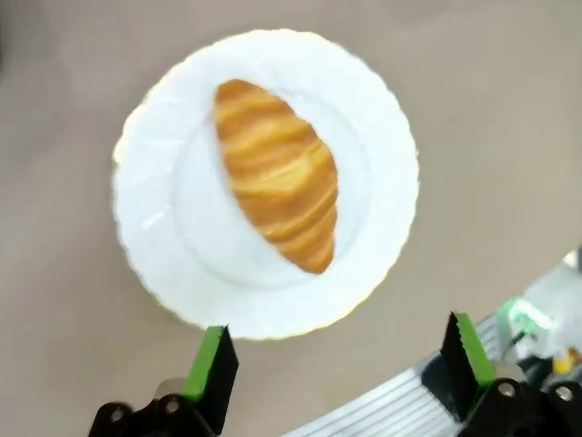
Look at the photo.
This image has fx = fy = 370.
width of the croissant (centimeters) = 6.7
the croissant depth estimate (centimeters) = 22.1
